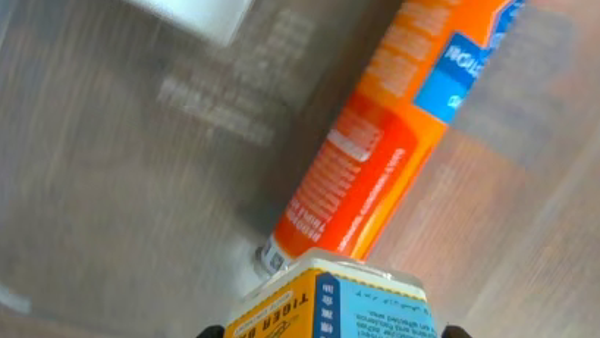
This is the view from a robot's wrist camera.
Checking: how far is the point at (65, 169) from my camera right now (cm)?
14.5 centimeters

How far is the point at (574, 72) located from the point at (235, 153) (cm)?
11.8 centimeters

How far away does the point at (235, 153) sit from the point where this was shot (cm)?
15.1 centimeters

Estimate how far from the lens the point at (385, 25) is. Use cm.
14.3 centimeters

